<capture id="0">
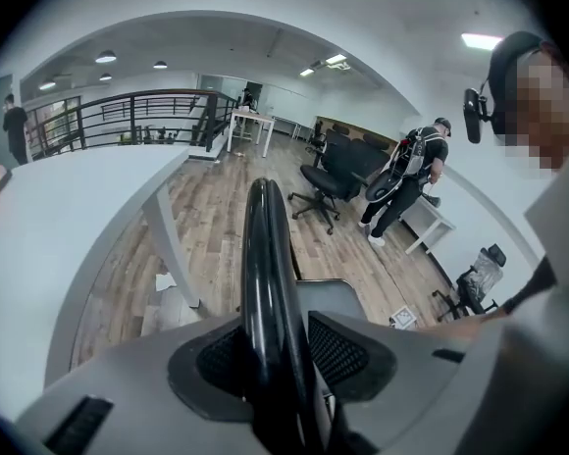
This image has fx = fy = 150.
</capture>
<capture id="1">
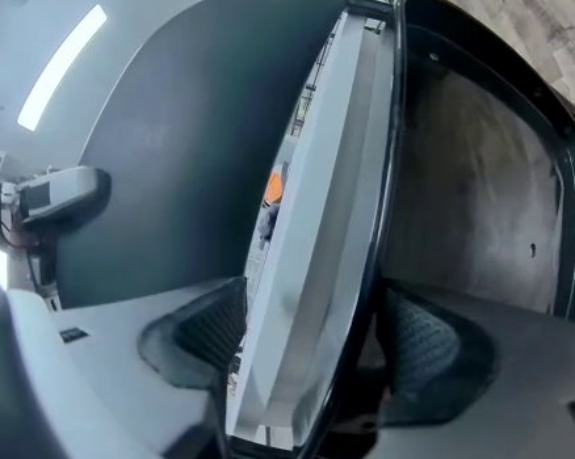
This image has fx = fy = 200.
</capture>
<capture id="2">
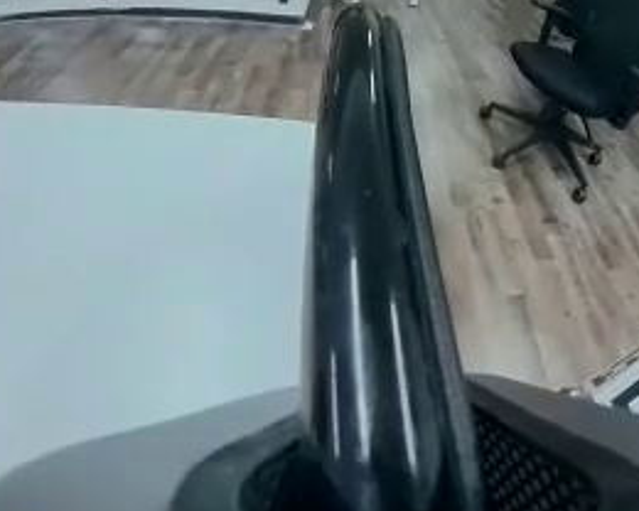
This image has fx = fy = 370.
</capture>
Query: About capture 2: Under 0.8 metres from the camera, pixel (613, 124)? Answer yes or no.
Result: no
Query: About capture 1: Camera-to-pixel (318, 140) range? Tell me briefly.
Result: Roughly 0.14 metres from the viewpoint.
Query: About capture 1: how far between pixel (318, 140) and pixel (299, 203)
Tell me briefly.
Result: Roughly 0.05 metres in a straight line.
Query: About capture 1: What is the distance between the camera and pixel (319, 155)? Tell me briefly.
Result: Roughly 0.14 metres.
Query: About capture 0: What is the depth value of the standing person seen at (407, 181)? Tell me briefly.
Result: Maybe 1.36 metres.
